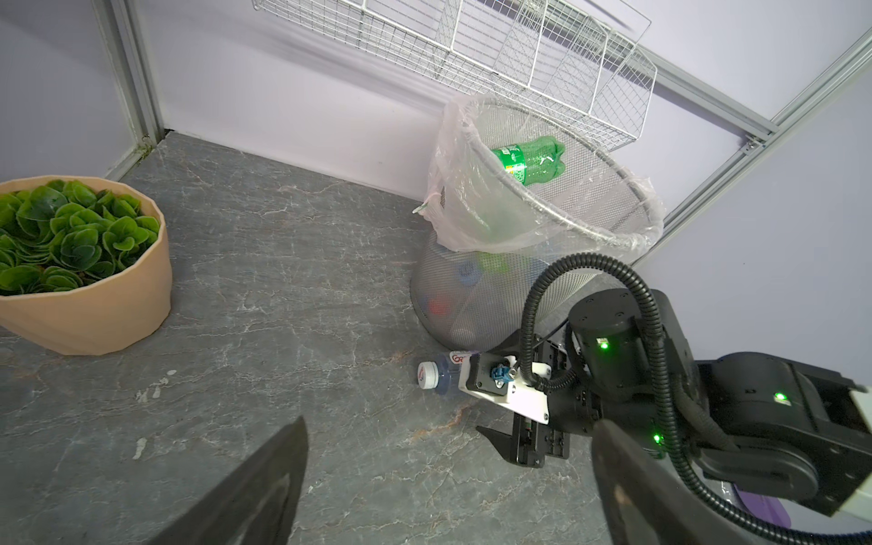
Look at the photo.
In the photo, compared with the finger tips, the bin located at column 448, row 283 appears higher.
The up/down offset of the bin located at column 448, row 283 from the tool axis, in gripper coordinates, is 115 mm down.
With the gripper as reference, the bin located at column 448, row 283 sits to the right.
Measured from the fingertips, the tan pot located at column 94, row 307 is 339 mm away.
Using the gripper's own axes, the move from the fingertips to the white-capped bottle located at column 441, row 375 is 3 mm to the right, 211 mm down and 241 mm forward.
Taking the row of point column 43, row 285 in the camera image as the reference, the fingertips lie below it.
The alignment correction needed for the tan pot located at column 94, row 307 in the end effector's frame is 293 mm to the left and 57 mm down.
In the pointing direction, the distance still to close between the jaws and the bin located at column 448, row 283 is 302 mm.
